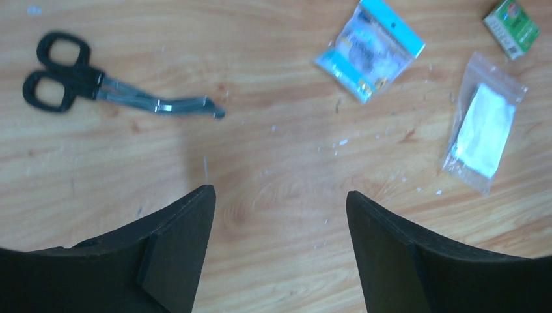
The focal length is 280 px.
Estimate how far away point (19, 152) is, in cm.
21.0
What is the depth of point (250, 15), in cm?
24.9
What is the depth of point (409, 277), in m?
0.08
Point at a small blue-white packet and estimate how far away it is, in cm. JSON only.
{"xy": [376, 47], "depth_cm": 26.3}
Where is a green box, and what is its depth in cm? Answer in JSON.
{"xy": [512, 27], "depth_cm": 29.8}
